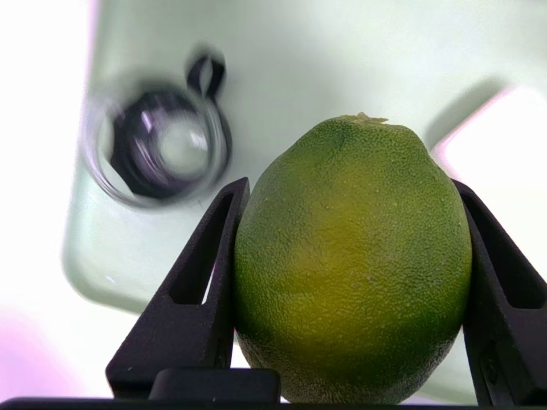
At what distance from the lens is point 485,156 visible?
222 mm

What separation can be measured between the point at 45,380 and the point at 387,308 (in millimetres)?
329

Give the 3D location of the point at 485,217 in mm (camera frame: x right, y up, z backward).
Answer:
(59, -3, -98)

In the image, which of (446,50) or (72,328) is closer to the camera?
(446,50)

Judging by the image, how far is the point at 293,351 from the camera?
3.28 inches

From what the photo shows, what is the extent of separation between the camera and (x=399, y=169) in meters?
0.086

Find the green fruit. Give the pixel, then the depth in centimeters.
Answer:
(352, 255), 7.9 centimeters

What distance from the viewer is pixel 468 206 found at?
10.4 centimetres

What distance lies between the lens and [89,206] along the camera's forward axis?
0.281m

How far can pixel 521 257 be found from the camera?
0.282 ft

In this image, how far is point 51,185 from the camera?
0.946 feet

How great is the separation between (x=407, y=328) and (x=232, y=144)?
0.653ft

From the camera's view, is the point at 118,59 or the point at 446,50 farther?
the point at 118,59

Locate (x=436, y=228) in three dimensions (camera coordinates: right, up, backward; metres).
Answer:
(0.038, -0.006, -0.083)

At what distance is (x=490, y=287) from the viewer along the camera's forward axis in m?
0.079

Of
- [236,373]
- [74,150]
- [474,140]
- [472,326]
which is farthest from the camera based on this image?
[74,150]

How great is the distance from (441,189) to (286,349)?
2.12 inches

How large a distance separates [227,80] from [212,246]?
0.177 m
